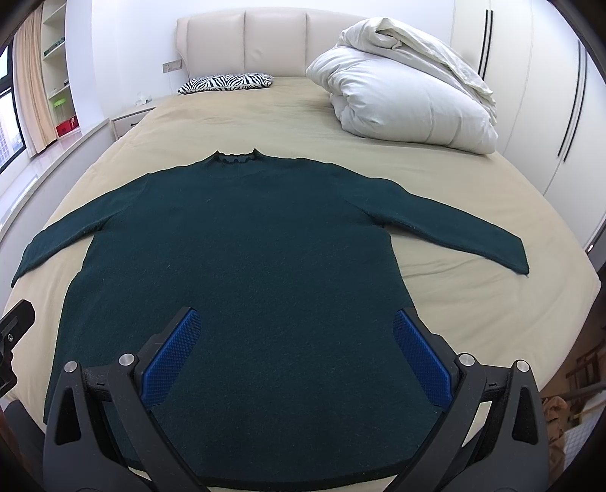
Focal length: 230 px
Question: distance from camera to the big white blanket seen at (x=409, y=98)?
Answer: 57.8cm

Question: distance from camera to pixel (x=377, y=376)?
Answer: 22.2cm

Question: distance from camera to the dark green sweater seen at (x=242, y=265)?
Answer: 30.5cm

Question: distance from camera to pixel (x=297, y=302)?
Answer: 27.7cm

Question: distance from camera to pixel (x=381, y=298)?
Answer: 29.0cm

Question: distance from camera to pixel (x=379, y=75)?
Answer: 56.6cm

